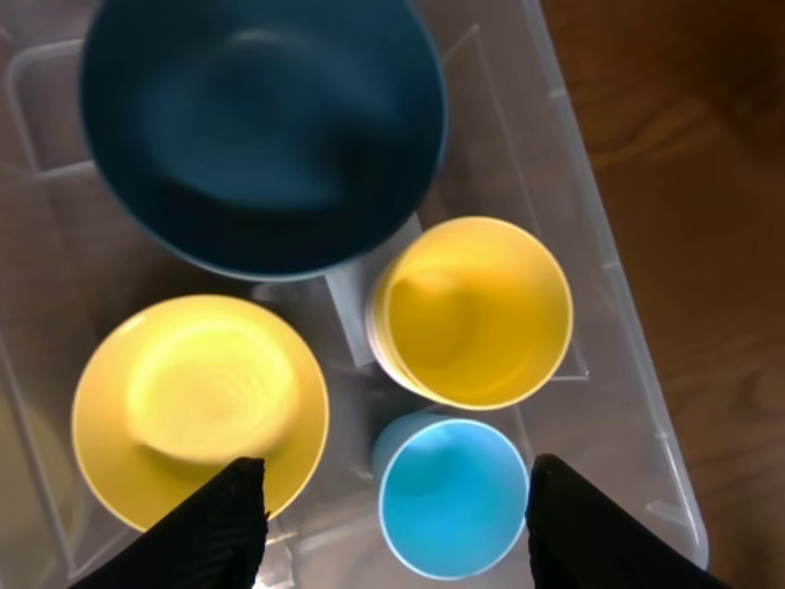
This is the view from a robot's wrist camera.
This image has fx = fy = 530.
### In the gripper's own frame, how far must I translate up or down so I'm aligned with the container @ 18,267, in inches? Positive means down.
+1.9

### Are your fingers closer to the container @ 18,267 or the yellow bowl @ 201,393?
yellow bowl

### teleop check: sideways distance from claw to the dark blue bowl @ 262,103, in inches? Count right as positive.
-2.9

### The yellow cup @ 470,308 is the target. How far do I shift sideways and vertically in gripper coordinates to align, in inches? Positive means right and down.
+1.8, +2.4

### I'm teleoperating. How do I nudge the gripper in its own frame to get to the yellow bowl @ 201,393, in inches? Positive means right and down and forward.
-4.1, +4.4, +6.9

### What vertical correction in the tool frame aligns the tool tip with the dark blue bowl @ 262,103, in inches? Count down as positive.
-1.4

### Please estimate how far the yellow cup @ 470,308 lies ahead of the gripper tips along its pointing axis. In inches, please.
7.2

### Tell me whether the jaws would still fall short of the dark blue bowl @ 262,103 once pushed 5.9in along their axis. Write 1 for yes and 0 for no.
1

